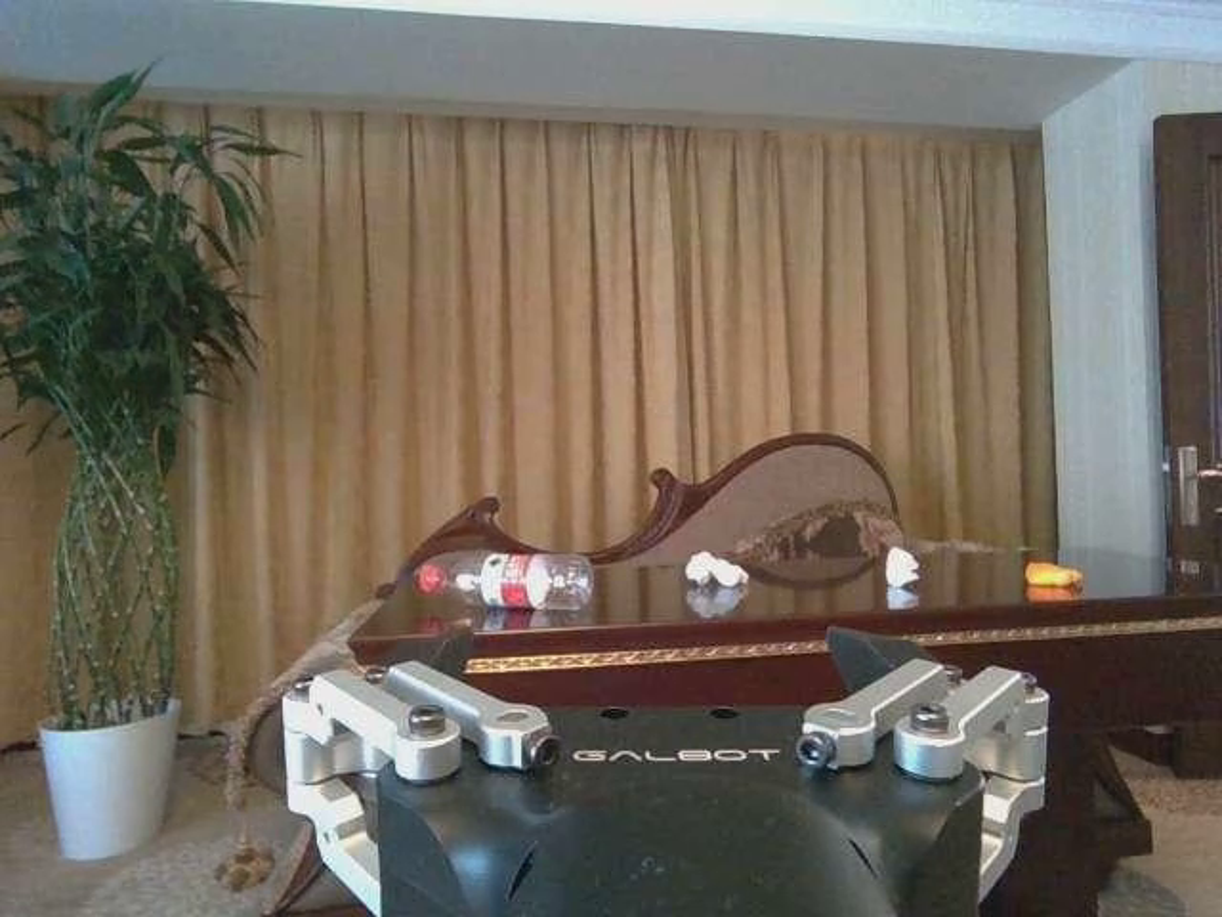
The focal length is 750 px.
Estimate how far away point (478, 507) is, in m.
2.32
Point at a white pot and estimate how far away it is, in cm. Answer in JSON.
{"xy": [107, 774], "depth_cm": 196.3}
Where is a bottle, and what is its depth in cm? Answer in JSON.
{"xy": [503, 581], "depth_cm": 86.1}
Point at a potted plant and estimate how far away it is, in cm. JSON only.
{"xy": [121, 297], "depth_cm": 199.2}
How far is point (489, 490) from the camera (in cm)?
285.4
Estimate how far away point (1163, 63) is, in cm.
242.1
